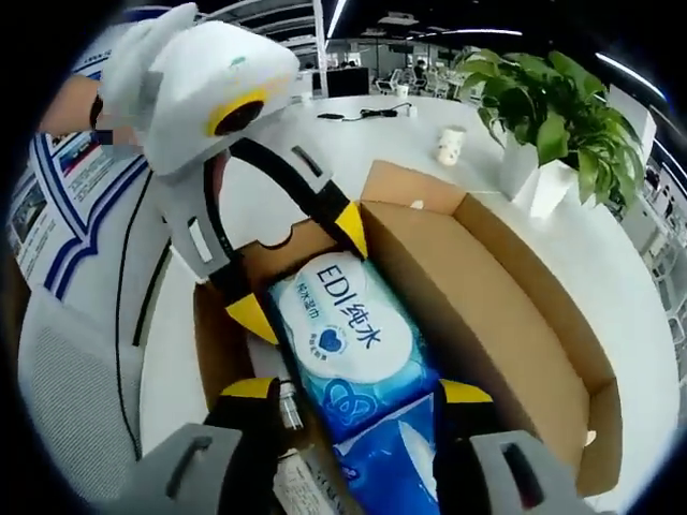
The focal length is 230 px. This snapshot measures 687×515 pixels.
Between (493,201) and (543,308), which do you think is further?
(493,201)

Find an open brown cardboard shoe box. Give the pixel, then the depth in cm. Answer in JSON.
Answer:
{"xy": [505, 312], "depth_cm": 14.4}

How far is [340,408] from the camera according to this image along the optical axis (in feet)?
0.403

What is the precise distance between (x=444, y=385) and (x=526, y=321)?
0.121 meters

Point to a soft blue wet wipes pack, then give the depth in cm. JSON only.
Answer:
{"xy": [349, 333], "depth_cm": 14.3}

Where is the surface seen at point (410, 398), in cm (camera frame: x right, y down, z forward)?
(3.4, 7.7, 12.3)

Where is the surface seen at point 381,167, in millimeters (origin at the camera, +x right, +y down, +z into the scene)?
(22, -91, 174)

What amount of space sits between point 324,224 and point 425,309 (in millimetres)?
93

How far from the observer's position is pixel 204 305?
141mm

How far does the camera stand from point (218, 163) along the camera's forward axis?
0.110m

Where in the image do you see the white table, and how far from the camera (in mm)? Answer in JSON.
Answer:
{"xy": [355, 140], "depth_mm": 500}

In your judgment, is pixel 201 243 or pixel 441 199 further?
pixel 201 243

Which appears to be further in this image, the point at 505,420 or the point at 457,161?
the point at 457,161

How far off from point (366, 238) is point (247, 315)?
0.370 feet

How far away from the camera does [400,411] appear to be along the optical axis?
0.389 feet

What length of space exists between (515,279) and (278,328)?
24.2 cm

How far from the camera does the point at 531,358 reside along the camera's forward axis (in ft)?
0.384

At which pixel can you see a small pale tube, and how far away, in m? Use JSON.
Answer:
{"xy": [288, 407], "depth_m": 0.150}

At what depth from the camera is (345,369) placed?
130 millimetres

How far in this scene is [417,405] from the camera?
12.0 centimetres

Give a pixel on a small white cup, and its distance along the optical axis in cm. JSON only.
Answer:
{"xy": [451, 143], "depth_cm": 36.2}

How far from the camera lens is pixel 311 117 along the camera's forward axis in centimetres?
70.2

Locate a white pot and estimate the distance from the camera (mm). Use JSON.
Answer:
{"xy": [539, 187], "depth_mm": 265}
